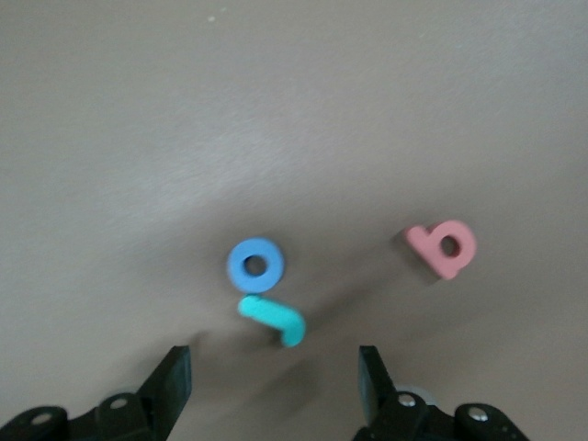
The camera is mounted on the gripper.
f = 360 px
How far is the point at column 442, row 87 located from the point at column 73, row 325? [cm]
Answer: Estimated: 20.8 centimetres.
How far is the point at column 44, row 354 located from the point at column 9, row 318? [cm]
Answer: Estimated: 2.2 centimetres.
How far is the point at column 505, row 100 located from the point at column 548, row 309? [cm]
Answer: Estimated: 11.0 centimetres.
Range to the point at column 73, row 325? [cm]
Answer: About 16.2 centimetres from the camera.
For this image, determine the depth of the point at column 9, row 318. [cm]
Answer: 15.9 centimetres.
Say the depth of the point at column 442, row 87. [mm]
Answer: I'd say 174 millimetres.
